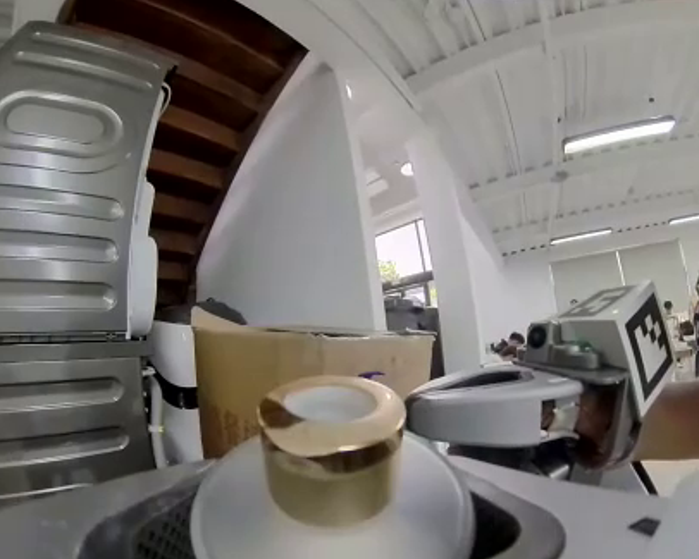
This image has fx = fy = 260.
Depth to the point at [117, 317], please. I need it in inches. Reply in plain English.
The point at [117, 317] appears at a camera distance of 15.6 in.
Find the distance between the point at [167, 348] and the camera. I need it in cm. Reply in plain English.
Seen from the camera, the point at [167, 348] lies at a depth of 101.7 cm.
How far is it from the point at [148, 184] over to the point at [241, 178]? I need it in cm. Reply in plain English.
Straight-line distance, the point at [148, 184] to the point at [241, 178]: 136.6 cm.
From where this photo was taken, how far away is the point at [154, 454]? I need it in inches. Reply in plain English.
In camera coordinates, the point at [154, 454] has a depth of 14.3 in.
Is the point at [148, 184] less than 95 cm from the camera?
yes
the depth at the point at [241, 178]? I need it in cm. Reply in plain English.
The depth of the point at [241, 178] is 187.8 cm.
